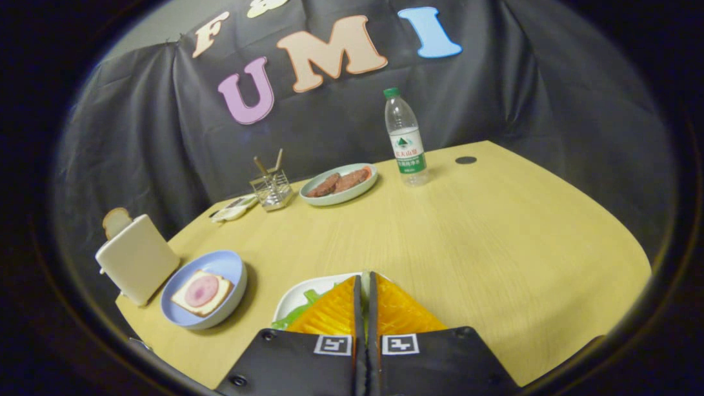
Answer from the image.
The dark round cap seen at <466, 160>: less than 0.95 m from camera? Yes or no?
yes

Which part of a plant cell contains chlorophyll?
The chloroplast

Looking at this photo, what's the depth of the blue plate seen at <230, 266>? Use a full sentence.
The blue plate seen at <230, 266> is at a depth of 0.337 m.

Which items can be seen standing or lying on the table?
Toaster, bottle, dishes of food, wire holder

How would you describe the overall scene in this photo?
A gripper with orange fingers reaches over a light wooden table set with food, dishes, a toaster and a bottle. A dark fabric backdrop hangs behind the table, decorated with large colorful letters. The view is rounded, with black around the edges.

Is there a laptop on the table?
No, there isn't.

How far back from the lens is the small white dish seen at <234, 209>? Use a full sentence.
The small white dish seen at <234, 209> has a depth from the camera of 0.655 m.

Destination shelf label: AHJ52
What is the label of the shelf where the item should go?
AHJ52

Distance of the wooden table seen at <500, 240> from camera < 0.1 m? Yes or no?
no

